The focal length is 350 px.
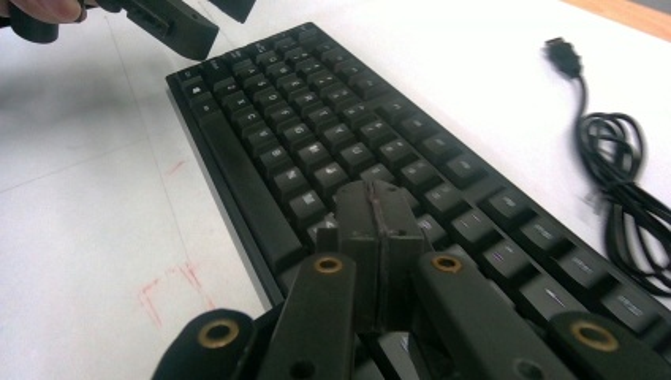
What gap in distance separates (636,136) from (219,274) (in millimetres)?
242

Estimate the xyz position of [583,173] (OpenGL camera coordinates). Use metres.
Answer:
(0.143, 0.009, -0.197)

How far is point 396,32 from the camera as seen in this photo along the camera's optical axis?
303 mm

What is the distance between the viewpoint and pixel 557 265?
139 millimetres

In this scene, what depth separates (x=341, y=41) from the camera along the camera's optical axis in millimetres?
298

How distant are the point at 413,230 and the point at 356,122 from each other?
13.1 cm

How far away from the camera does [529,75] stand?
0.26 metres

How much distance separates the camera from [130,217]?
19.3 centimetres

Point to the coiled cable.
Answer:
(625, 190)

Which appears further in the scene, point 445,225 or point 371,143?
point 371,143

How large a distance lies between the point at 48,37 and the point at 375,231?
276 millimetres

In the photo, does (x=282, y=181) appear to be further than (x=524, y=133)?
No

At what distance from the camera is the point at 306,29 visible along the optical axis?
0.27 meters

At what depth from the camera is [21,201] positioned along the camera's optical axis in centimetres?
20.4

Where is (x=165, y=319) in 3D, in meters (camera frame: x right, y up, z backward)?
(-0.077, -0.059, -0.156)

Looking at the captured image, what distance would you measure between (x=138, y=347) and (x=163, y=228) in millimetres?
62

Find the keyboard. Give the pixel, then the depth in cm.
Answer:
(317, 135), 20.2 cm

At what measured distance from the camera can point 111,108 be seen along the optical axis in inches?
10.18

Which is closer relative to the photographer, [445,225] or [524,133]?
[445,225]
